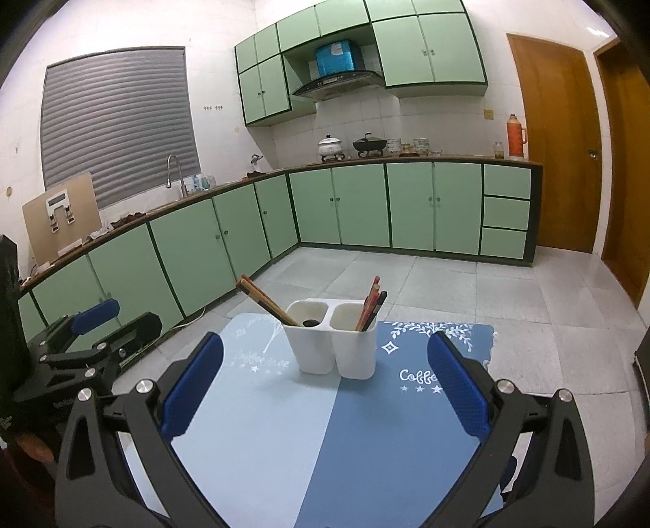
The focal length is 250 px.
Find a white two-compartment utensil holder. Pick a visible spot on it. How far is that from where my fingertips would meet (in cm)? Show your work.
Where the fingertips would meet: pixel (328, 334), depth ≈ 12.9 cm
White two-compartment utensil holder: pixel (328, 343), depth ≈ 38.5 cm
Ahead = object depth - fingertip depth = 38.5 - 12.9 = 25.6 cm
Right of the fingertips ≈ 0.3 cm
Down from the fingertips ≈ 8.8 cm
Distance = √(ahead² + right² + down²) = √(25.6² + 0.3² + 8.8²) = 27.1 cm
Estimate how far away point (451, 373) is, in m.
0.09
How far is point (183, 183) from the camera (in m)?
1.72
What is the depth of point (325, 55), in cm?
167.0
